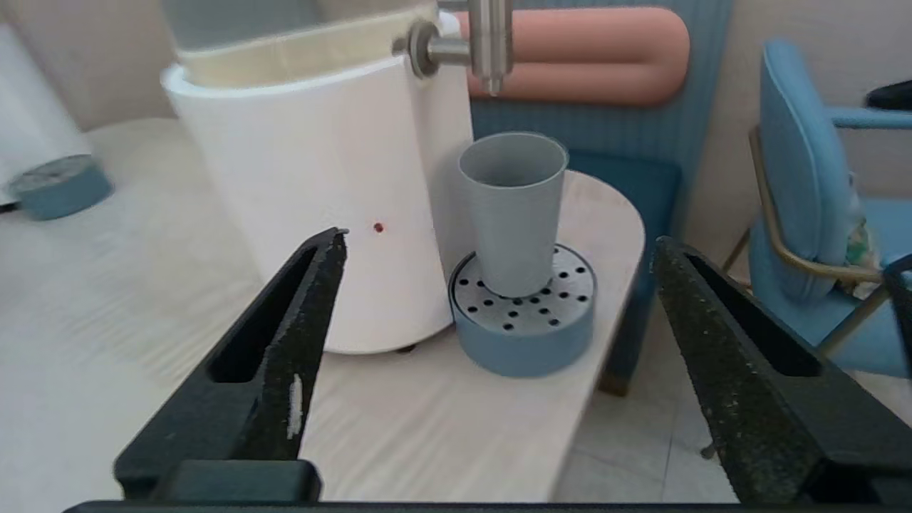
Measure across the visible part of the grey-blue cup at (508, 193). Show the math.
True size ~ 12.9 cm
Edges: (495, 292), (517, 132)
Apparent size = sqrt((517 - 495)**2 + (292 - 132)**2) = 162 px
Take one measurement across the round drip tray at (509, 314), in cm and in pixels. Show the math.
True size ~ 11.1 cm
Edges: (455, 320), (593, 306)
Apparent size = sqrt((593 - 455)**2 + (320 - 306)**2) = 139 px
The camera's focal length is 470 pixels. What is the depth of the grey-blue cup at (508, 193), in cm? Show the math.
Distance from the camera = focal length * true size / apparent size = 470 * 12.9 / 162 = 37.4 cm
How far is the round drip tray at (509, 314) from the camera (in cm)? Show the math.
Distance from the camera = focal length * true size / apparent size = 470 * 11.1 / 139 = 37.5 cm
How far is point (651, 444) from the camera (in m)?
1.062
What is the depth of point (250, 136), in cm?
29.4
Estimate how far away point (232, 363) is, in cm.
9.0
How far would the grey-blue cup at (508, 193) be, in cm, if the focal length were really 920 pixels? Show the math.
Distance from the camera = focal length * true size / apparent size = 920 * 12.9 / 162 = 73.3 cm
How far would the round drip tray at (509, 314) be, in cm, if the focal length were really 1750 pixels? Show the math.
Distance from the camera = focal length * true size / apparent size = 1750 * 11.1 / 139 = 139.7 cm
